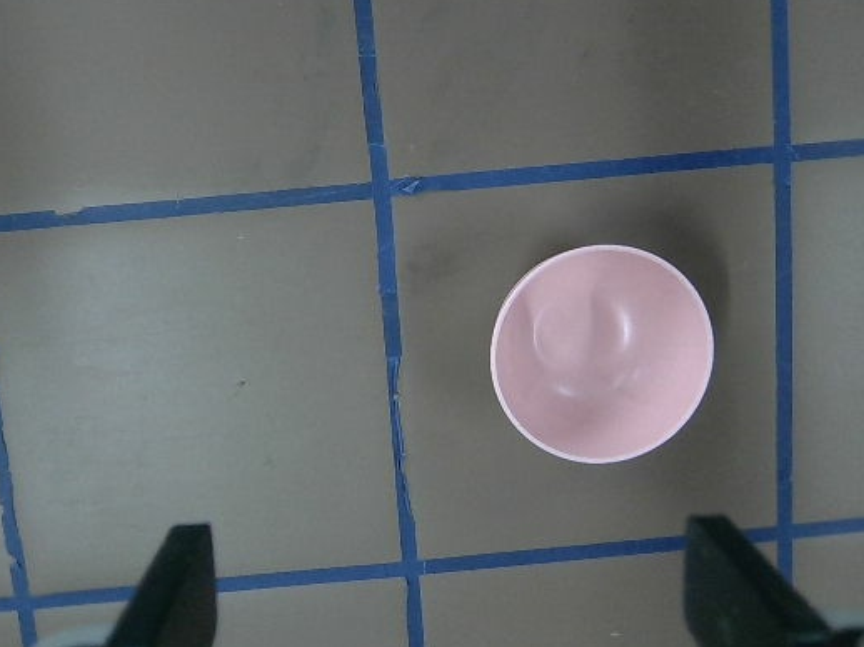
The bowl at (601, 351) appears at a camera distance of 46.8 centimeters.
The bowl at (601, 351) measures 11.9 centimeters across.
